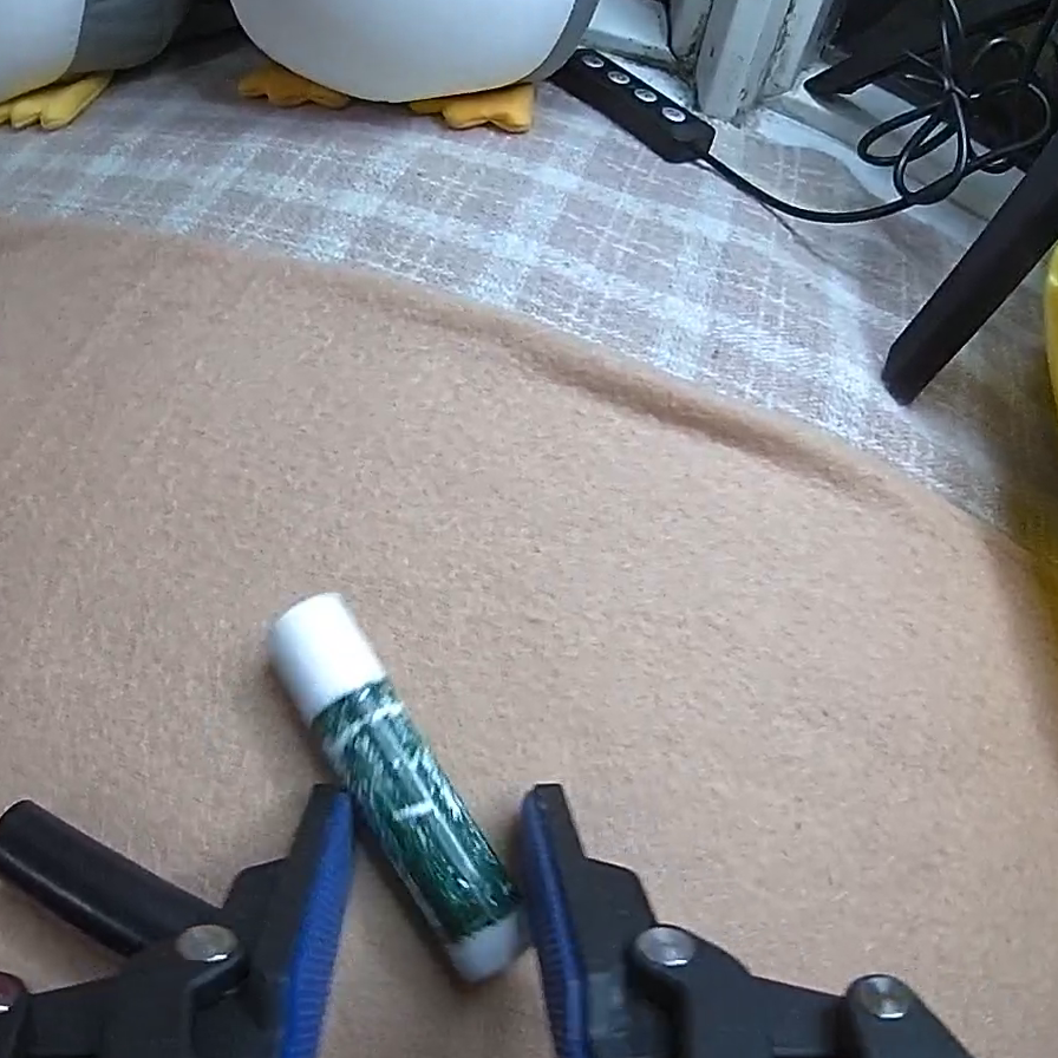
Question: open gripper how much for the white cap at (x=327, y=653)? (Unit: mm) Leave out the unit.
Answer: 17

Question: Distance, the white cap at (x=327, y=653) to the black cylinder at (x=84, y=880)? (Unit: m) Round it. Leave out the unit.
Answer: 0.06

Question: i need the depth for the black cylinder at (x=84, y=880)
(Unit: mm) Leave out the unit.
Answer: 108

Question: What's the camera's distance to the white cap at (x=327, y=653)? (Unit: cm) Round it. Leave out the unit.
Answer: 12

